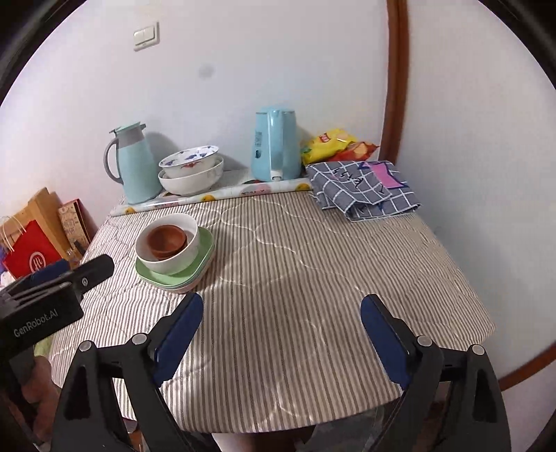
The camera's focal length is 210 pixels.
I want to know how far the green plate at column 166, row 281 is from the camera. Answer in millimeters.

It's 328 mm away.

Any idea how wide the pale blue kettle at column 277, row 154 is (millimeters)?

Around 123 mm, I'd say.

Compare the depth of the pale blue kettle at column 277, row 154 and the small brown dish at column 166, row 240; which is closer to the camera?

Should be the small brown dish.

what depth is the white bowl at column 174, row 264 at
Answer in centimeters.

The depth is 30.0 cm.

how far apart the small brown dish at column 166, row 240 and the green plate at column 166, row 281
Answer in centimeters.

roughly 7.3 cm

